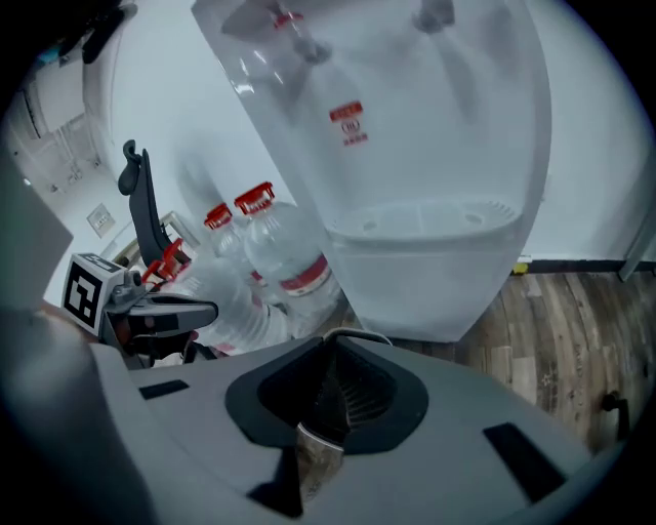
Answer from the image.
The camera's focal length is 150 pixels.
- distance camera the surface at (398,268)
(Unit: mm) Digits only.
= 201
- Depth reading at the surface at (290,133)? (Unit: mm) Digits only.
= 145
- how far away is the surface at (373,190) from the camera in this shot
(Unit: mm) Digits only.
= 172
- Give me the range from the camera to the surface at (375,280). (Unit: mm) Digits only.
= 245
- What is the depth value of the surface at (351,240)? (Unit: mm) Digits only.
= 189
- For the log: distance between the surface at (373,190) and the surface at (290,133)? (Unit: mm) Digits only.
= 118
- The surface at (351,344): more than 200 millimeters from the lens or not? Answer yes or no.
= no
